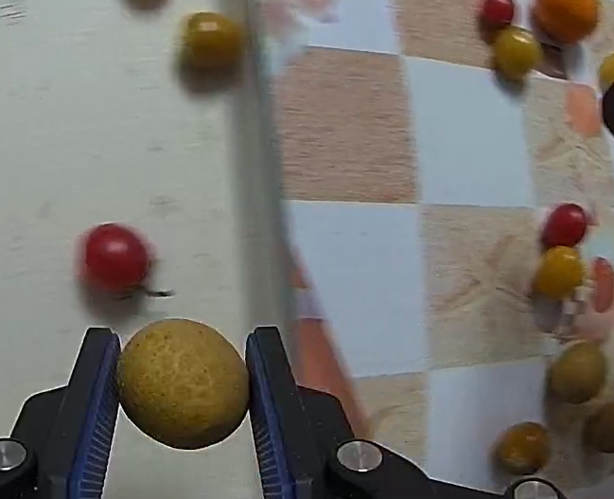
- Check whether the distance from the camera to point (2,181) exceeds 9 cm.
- Yes
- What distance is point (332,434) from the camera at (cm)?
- I'd estimate 8.8 cm.
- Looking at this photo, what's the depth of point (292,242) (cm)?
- I'd say 21.5 cm.
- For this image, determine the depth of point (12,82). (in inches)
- Depth: 7.2 in.
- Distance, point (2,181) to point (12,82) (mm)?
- That's roughly 38 mm.
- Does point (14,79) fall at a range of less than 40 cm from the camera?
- Yes
